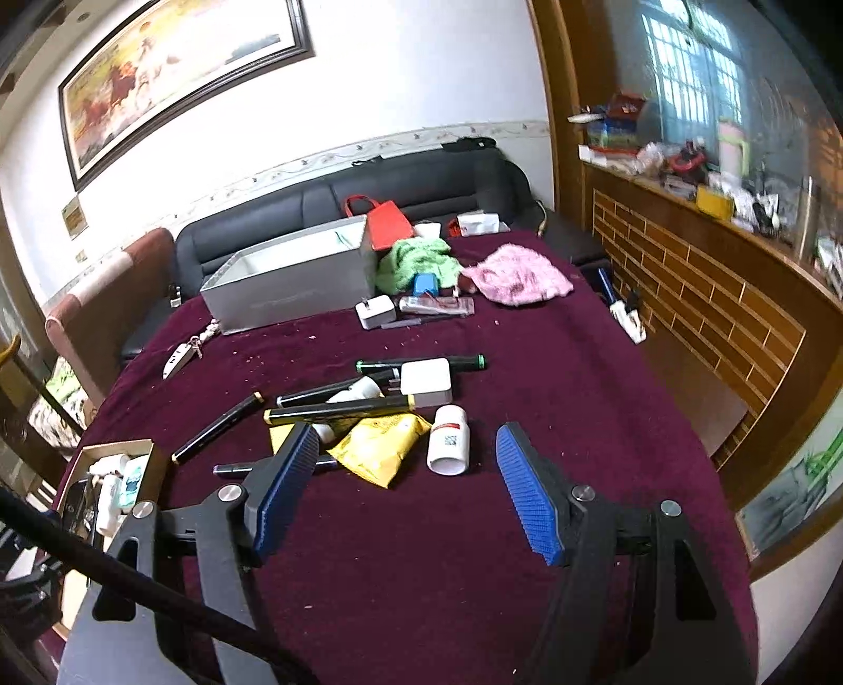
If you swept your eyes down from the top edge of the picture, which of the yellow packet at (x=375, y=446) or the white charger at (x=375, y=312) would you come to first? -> the white charger
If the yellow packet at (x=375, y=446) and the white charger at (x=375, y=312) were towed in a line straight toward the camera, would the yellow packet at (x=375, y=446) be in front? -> yes
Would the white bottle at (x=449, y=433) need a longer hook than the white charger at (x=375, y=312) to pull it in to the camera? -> no
